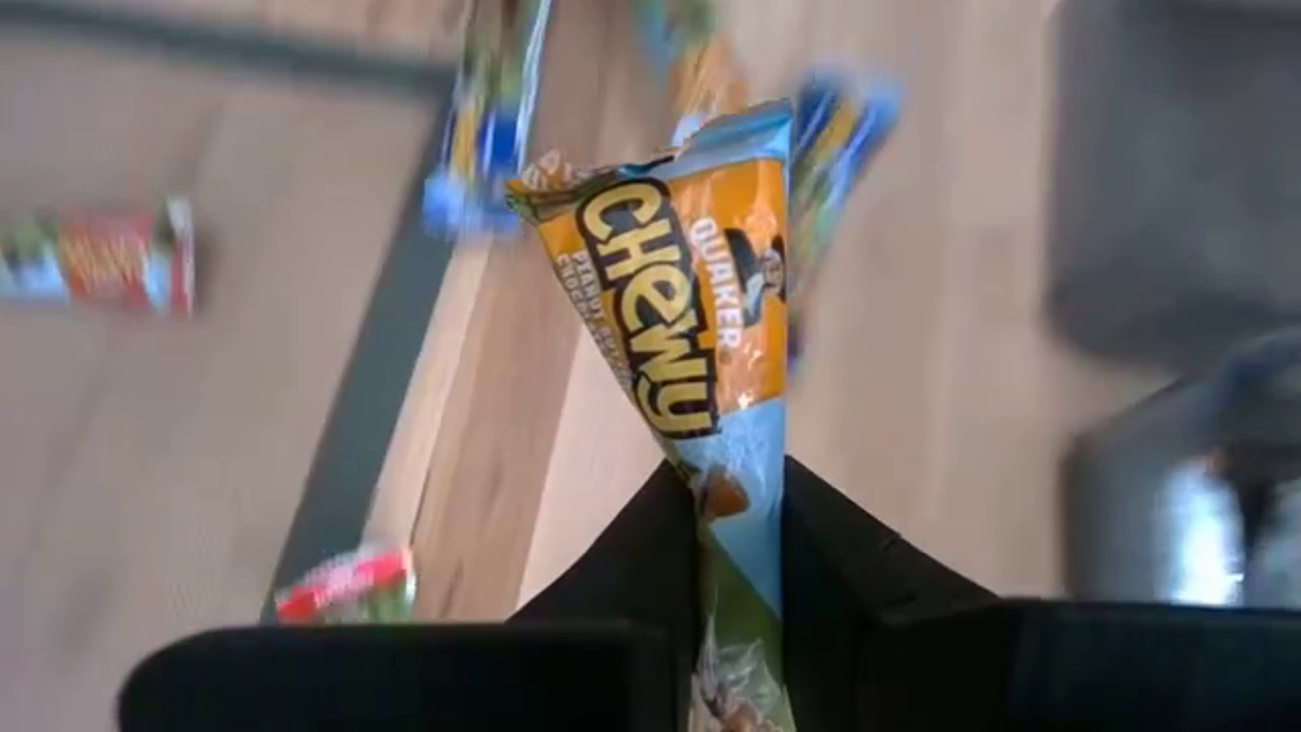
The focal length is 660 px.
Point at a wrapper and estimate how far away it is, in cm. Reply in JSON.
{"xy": [484, 135], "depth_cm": 26.8}
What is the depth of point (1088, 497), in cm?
22.8
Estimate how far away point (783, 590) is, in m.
0.08
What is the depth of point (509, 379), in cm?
25.4
